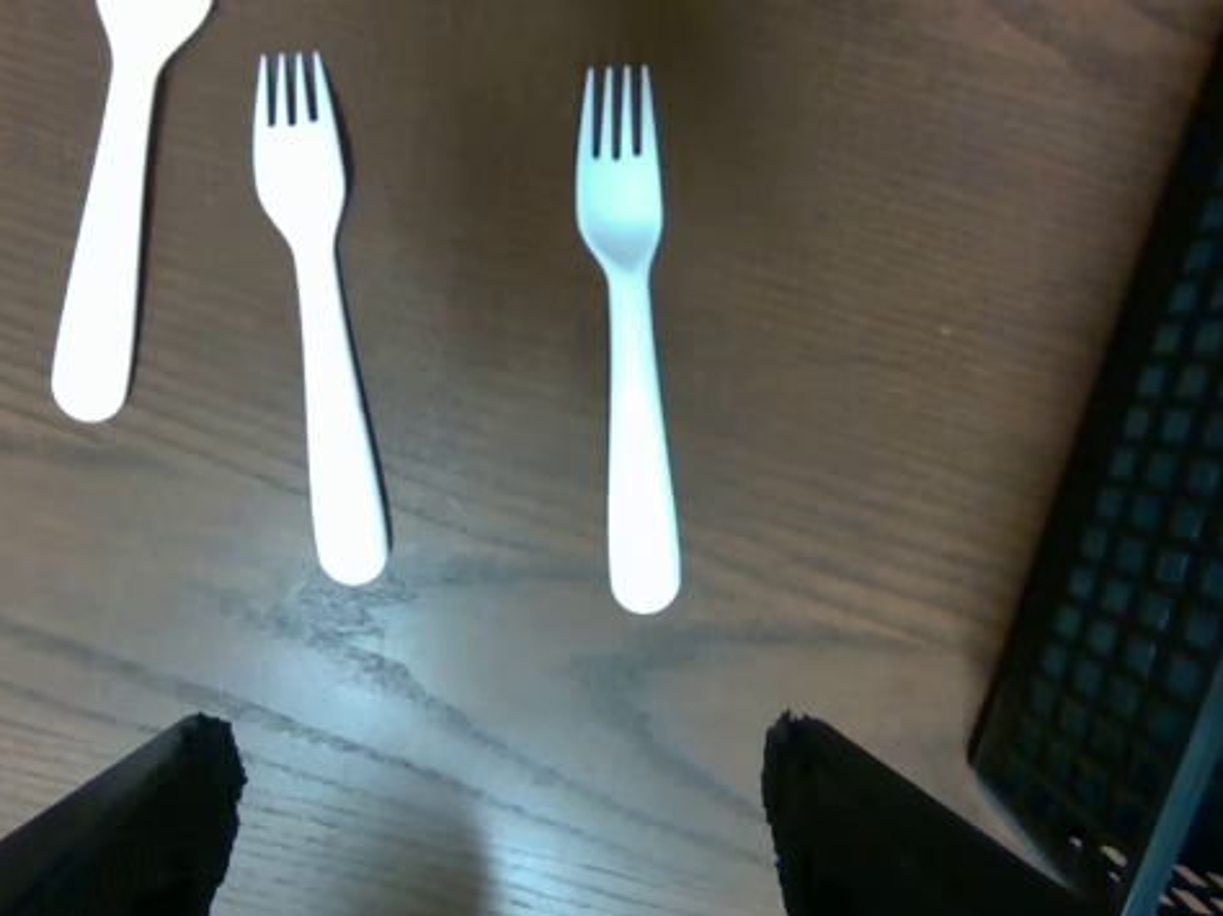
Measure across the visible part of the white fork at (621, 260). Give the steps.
True span ≈ 16.5 cm
Endpoints: (612, 70), (639, 612)
Span in pixels = sqrt((639 - 612)^2 + (612 - 70)^2) = 543 px
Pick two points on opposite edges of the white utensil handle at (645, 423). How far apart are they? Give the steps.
True span ≈ 10.5 cm
Endpoints: (645, 274), (645, 612)
Span in pixels = 612 - 274 = 338 px
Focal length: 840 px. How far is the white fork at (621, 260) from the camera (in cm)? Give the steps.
Depth = focal length * true span / span in pixels = 840 * 16.5 / 543 = 25.5 cm
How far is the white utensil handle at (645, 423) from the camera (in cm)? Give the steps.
Depth = focal length * true span / span in pixels = 840 * 10.5 / 338 = 26.1 cm
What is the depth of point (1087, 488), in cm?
25.1
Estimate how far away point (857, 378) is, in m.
0.260
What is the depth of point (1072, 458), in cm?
26.2
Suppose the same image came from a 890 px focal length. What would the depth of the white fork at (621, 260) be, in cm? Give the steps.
Depth = focal length * true span / span in pixels = 890 * 16.5 / 543 = 27.0 cm
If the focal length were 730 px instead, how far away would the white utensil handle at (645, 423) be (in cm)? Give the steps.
Depth = focal length * true span / span in pixels = 730 * 10.5 / 338 = 22.7 cm
